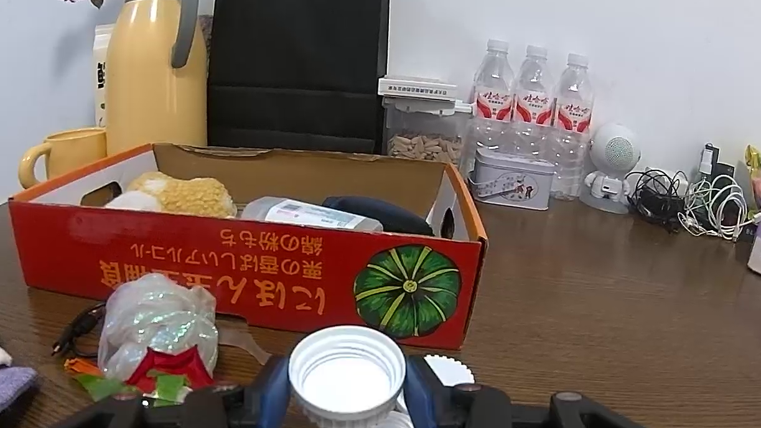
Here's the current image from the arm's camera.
A time-of-flight sensor at the camera times light round trips. Which gives the shorter round trip: the white lid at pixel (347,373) or the green pumpkin?
=> the white lid
In a depth map from this camera where larger values mean farther, would the white lid have a larger value than the green pumpkin?
=> no
